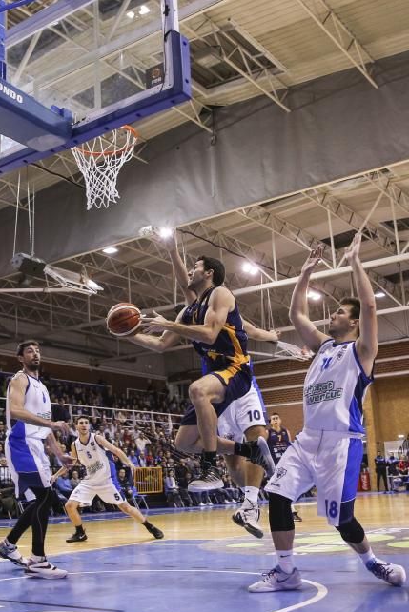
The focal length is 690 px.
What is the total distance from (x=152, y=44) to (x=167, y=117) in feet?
32.6

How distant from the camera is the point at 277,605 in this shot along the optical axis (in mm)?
3813

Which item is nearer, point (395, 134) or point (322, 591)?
point (322, 591)

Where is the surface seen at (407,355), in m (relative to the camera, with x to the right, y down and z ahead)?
(9.20, 2.24, 31.37)

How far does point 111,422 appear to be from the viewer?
967 inches

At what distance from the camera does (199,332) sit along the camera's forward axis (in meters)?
5.09

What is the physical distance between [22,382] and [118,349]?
93.0ft

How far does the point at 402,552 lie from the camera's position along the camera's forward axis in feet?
20.0

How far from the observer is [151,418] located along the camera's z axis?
29.5 m

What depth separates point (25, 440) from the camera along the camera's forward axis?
238 inches

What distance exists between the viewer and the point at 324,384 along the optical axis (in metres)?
4.57

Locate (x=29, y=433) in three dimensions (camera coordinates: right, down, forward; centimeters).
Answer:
(-154, 112, 609)

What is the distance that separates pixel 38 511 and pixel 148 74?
414 cm

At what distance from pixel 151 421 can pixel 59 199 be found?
38.5 ft

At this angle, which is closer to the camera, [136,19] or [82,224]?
[136,19]

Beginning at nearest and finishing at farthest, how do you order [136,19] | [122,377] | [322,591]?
[322,591]
[136,19]
[122,377]

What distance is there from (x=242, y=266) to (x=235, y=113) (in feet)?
29.4

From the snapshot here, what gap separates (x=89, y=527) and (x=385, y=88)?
10476mm

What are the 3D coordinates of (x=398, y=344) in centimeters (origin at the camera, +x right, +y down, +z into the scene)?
(887, 175, 3173)

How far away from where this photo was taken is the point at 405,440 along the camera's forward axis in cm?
3151

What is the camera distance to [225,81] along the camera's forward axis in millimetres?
15921

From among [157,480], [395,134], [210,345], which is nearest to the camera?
[210,345]
